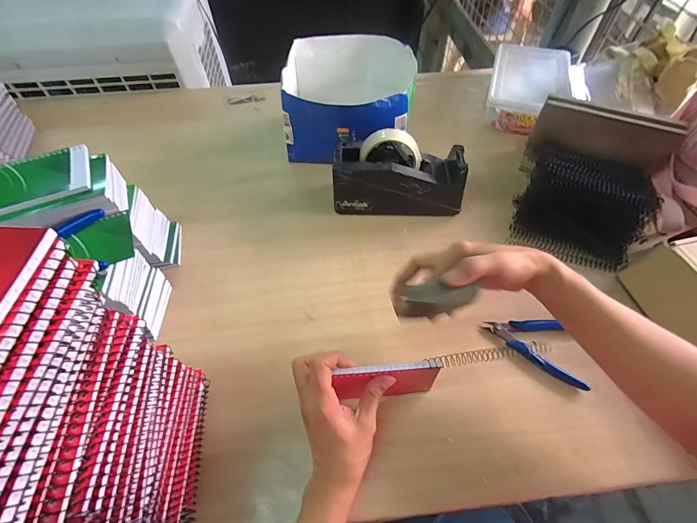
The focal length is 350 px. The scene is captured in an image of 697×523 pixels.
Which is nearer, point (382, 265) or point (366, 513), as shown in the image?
point (366, 513)

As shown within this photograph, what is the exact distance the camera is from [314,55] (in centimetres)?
68.7

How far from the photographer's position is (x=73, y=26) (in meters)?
0.733

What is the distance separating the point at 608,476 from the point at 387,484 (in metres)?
0.237

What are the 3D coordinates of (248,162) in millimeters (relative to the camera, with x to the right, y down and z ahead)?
(-200, -198, 702)

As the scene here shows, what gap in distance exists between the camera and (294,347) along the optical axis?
46.0cm

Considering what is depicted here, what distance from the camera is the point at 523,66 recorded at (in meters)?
0.791

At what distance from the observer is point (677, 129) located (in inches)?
21.59

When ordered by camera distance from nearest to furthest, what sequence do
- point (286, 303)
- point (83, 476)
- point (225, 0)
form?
1. point (83, 476)
2. point (286, 303)
3. point (225, 0)

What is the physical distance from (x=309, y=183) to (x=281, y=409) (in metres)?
0.419

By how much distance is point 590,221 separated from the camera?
1.700 ft

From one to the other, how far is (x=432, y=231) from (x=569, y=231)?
8.01 inches

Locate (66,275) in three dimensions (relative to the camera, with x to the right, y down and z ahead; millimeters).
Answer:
(-165, 8, 206)

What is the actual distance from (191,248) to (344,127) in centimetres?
32.0

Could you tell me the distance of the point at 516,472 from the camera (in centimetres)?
37.6

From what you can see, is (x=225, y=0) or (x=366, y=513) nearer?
(x=366, y=513)

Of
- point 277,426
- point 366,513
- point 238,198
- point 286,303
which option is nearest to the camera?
point 366,513

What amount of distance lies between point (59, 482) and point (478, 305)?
44.8cm

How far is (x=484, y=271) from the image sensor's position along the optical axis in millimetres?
318

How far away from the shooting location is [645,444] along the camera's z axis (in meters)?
0.382

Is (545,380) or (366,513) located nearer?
(366,513)

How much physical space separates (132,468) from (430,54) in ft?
7.606

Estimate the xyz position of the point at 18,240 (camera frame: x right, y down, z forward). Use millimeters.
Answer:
(-178, -11, 189)
